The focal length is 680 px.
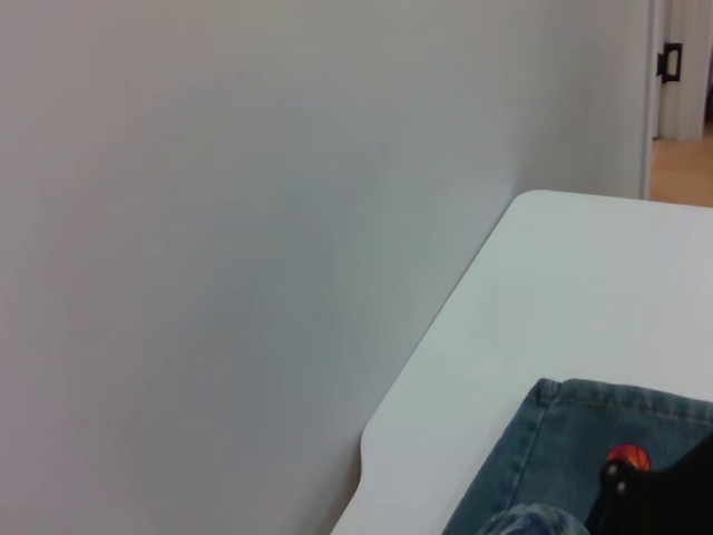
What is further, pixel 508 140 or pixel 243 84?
pixel 508 140

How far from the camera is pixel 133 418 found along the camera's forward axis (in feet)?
1.20

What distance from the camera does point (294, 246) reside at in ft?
1.49

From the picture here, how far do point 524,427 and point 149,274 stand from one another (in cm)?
33.0

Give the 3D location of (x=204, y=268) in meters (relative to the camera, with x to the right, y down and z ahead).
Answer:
(-0.083, -0.001, 0.387)

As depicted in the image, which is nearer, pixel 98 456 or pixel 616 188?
pixel 98 456

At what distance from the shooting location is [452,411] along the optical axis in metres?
0.57

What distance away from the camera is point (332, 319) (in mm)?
512

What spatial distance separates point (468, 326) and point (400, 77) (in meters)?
0.25

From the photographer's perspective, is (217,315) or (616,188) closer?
(217,315)

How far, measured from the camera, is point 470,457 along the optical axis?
53.3 cm

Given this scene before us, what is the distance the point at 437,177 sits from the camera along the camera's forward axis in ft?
2.05

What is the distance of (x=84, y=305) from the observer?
0.33m

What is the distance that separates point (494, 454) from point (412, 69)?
12.20 inches

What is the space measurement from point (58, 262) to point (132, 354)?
2.70 inches

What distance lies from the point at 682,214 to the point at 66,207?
0.63 meters

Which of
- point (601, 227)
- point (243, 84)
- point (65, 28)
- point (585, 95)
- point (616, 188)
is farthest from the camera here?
point (616, 188)

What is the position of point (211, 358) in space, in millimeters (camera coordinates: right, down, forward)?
(-83, 53, 406)

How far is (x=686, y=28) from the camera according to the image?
7.665 ft

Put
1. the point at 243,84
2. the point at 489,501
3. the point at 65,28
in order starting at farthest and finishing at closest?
the point at 489,501 > the point at 243,84 > the point at 65,28

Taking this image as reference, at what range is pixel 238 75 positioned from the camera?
0.38m

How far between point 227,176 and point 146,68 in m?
0.08

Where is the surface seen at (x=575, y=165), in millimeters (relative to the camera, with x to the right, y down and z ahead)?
(343, -159, 1039)
